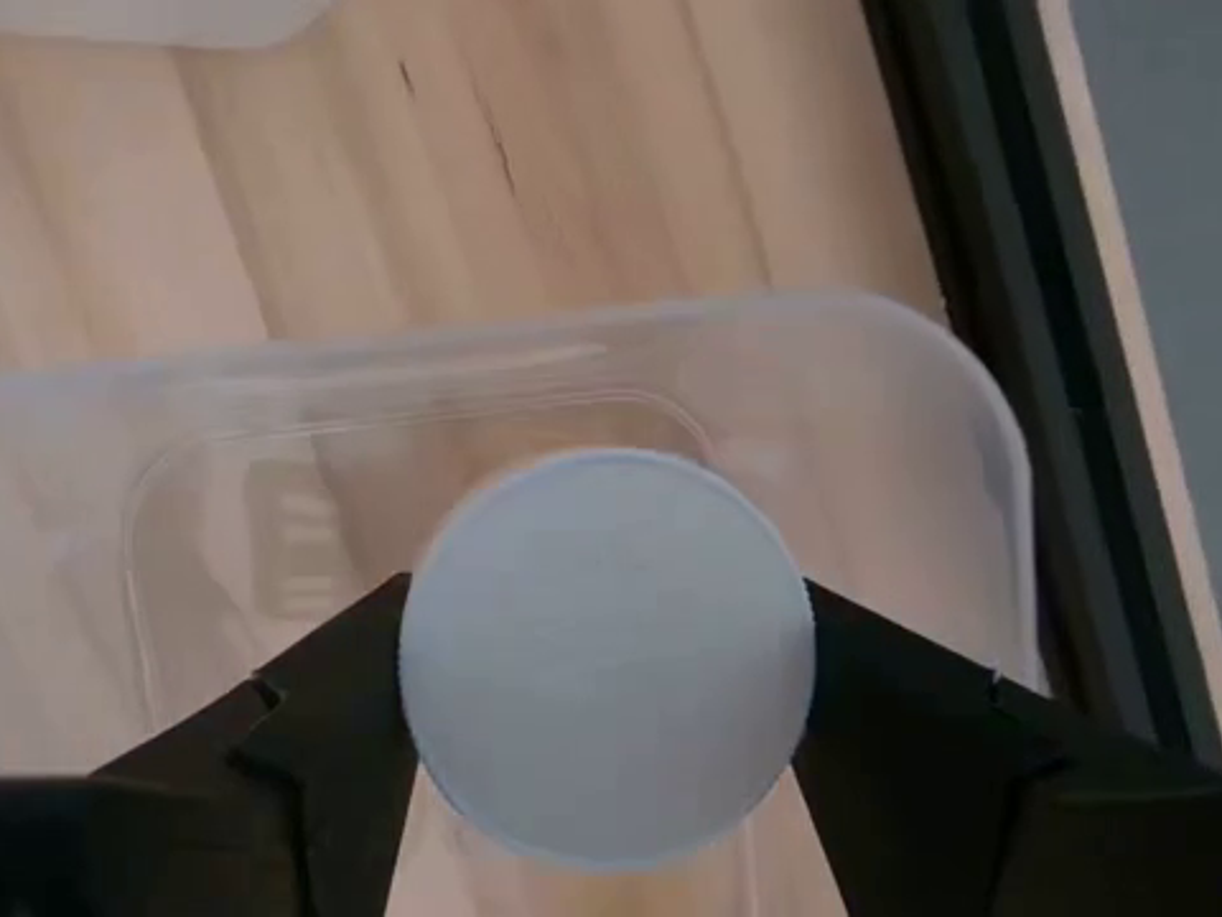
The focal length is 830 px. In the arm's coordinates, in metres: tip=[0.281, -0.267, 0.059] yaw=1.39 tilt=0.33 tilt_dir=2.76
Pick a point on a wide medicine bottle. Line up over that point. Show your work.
Wide medicine bottle: pixel (607, 653)
Where the gripper would land: (609, 603)
Offset right in the image: about -0.004 m
Offset up in the image: about -0.001 m
Image right, in the arm's axes = (cos(yaw), sin(yaw)) = (cos(1.39), sin(1.39)) = (0.180, 0.984)
Image up, in the arm's axes = (-sin(yaw), cos(yaw)) = (-0.984, 0.180)
Move = offset right * image right + offset up * image up = -0.004 * (0.180, 0.984) + (-0.001) * (-0.984, 0.180) = (0.000, -0.004) m
New position = tip + move = (0.281, -0.267) + (0.000, -0.004) = (0.281, -0.271) m
Length of the move = sqrt(0.000^2 + (-0.004)^2) = 0.004 m
Lined up to begin with (within 0.02 m)? 0.004 < 0.02, so yes
